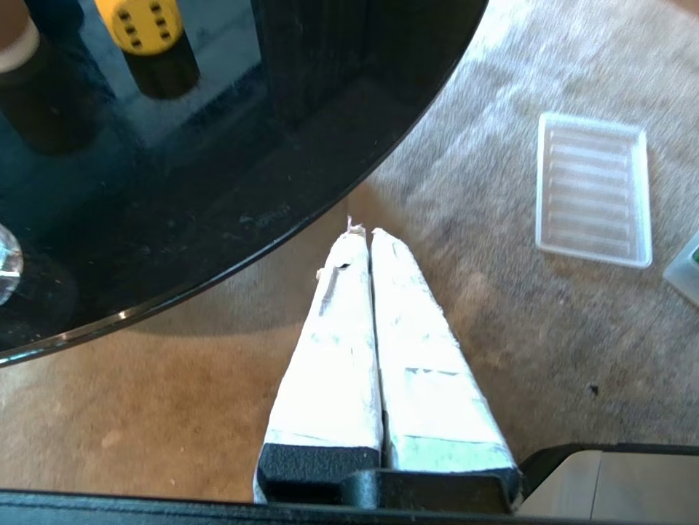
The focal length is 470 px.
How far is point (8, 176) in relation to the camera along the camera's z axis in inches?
11.68

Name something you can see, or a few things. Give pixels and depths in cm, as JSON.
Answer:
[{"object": "yellow die", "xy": [149, 25], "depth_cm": 31.4}]

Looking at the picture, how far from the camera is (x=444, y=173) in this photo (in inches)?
32.39

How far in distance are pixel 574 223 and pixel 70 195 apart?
2.441ft

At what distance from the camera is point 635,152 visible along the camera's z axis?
0.853m

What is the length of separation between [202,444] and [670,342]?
2.323 feet

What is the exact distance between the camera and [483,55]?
921 millimetres

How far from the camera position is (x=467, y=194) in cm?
81.1

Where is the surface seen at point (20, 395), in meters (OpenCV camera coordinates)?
(-0.478, 0.193, 0.650)

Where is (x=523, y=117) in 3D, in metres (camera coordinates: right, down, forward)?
(0.311, -0.262, 0.873)

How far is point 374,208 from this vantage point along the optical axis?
31.22 inches

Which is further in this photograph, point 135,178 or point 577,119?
point 577,119

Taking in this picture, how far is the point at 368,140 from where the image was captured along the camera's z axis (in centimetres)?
32.5

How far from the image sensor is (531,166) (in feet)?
2.739

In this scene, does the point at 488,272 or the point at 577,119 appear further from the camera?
the point at 577,119

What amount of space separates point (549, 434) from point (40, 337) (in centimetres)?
65.5

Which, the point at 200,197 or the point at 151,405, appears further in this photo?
the point at 151,405

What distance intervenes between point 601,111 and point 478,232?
1.147ft
